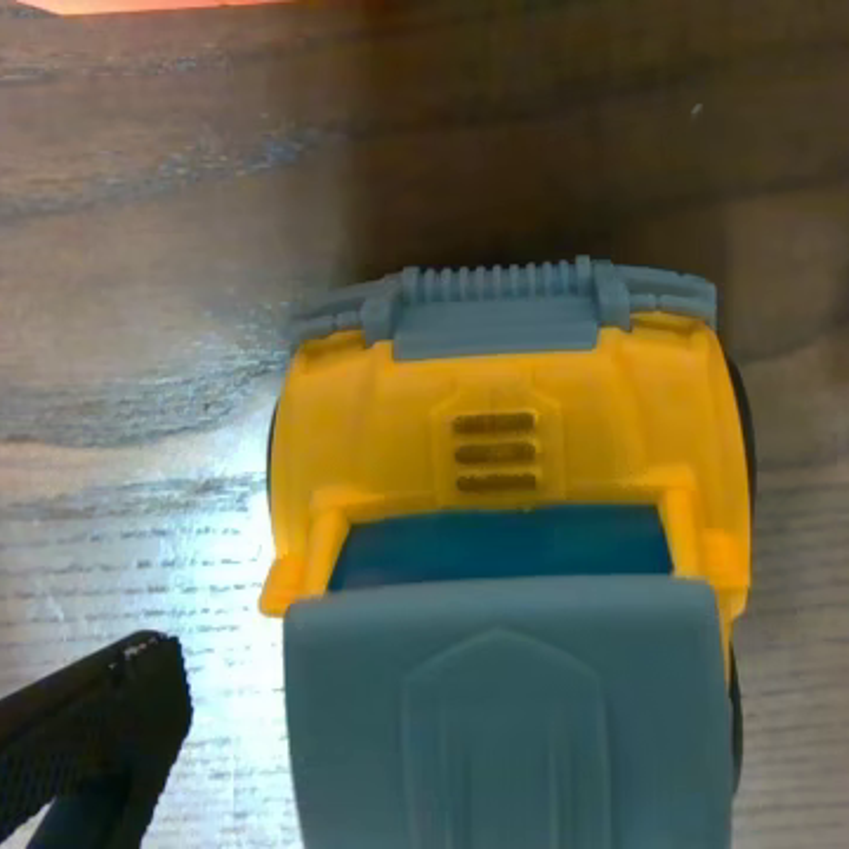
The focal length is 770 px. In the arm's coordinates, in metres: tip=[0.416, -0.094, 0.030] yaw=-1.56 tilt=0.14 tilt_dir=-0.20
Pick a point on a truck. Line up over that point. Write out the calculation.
Truck: pixel (505, 472)
Where the gripper would land: (521, 552)
Error right in the image ≈ -0.002 m
Error up in the image ≈ 0.032 m
Image right, in the arm's axes = (cos(yaw), sin(yaw)) = (cos(-1.56), sin(-1.56)) = (0.011, -1.000)
Image up, in the arm's axes = (-sin(yaw), cos(yaw)) = (1.000, 0.011)
Move = error right × image right + error up × image up = -0.002 × (0.011, -1.000) + 0.032 × (1.000, 0.011) = (0.032, 0.002) m
Target = tip + move = (0.416, -0.094) + (0.032, 0.002) = (0.448, -0.092) m
Distance to move = √(0.032² + 0.002²) = 0.032 m
Lined up to begin with (within 0.02 m)? 0.032 ≥ 0.02, so no
